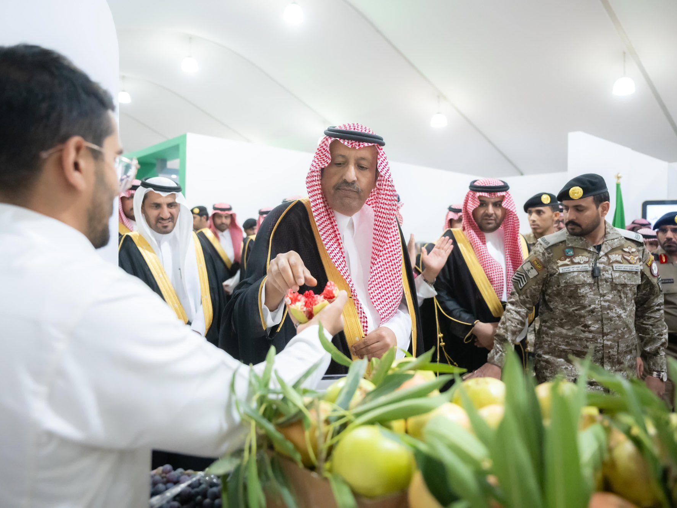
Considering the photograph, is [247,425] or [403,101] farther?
[403,101]

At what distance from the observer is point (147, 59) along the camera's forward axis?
474 inches

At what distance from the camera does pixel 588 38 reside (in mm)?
7901

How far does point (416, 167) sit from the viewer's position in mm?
8279

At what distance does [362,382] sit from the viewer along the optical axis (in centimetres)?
92

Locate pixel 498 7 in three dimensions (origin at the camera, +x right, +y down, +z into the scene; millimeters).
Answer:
(2464, -3805, 7899)

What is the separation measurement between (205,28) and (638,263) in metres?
9.99

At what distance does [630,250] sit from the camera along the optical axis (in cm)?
304

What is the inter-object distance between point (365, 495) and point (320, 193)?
68.4 inches

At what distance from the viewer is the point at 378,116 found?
11531 mm

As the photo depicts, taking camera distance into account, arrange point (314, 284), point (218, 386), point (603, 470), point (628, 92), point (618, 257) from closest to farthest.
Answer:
point (603, 470)
point (218, 386)
point (314, 284)
point (618, 257)
point (628, 92)

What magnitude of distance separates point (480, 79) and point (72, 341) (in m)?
9.88

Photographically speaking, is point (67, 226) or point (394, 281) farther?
point (394, 281)

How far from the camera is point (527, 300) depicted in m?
3.13

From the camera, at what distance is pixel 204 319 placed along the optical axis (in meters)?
4.13

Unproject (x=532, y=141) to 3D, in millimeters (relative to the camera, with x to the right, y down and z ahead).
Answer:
(3981, -2323, 10548)

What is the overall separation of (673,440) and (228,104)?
13.8m

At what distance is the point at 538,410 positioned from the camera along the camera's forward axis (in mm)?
633

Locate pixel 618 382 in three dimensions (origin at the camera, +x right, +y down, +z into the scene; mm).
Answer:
(365, 168, 670)

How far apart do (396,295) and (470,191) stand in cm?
221

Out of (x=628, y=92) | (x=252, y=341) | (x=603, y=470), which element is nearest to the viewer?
(x=603, y=470)

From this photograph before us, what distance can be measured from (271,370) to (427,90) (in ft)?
33.9

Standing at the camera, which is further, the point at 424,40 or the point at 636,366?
the point at 424,40
